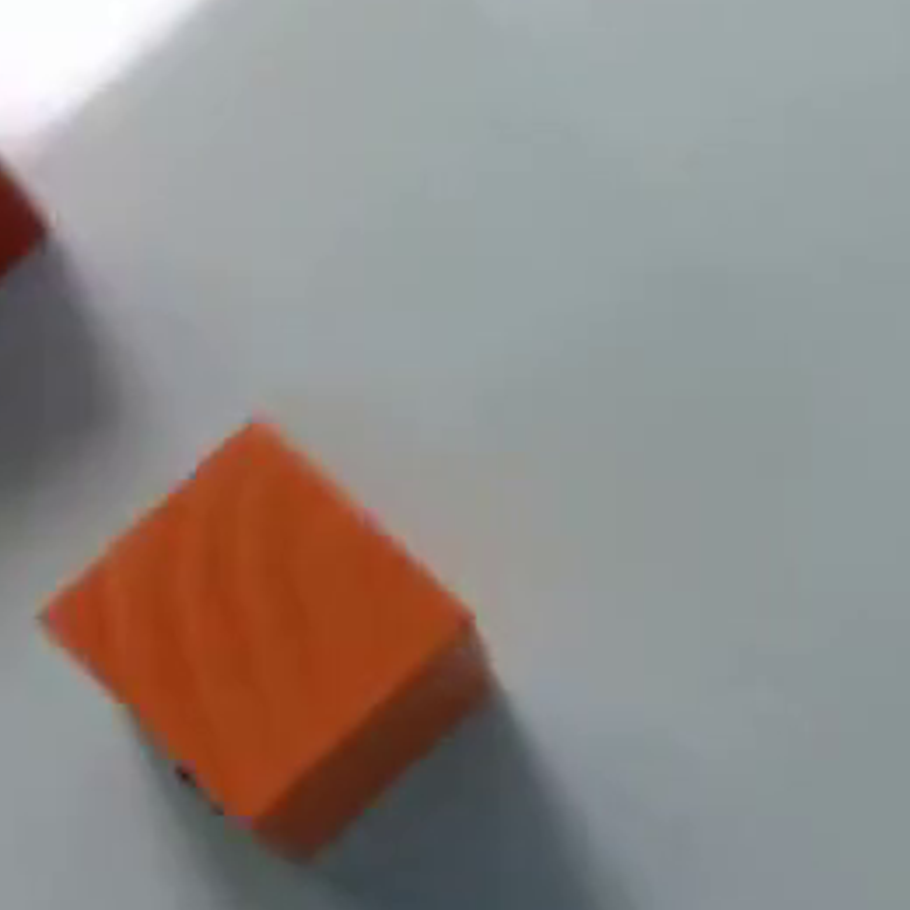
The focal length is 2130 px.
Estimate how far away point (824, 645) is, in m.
0.38
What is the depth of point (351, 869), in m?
0.37
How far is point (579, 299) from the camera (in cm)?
39.7
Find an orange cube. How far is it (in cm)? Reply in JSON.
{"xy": [278, 645], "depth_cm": 32.5}
